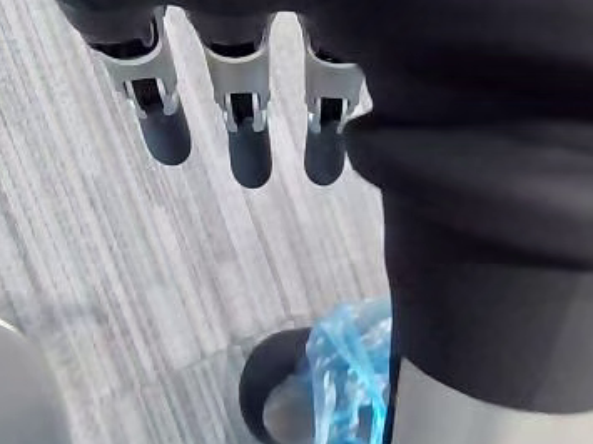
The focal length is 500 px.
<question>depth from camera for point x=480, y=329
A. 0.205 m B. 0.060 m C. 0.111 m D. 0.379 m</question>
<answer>B</answer>
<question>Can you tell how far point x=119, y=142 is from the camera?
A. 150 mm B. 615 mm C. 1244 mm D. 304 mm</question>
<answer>B</answer>
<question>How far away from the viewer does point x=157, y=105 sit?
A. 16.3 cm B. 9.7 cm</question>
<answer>A</answer>
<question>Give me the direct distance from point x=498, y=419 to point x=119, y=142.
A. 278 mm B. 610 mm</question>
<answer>B</answer>
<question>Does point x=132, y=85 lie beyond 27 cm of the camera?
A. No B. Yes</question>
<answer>A</answer>
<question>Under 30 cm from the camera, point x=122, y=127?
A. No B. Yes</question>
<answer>A</answer>
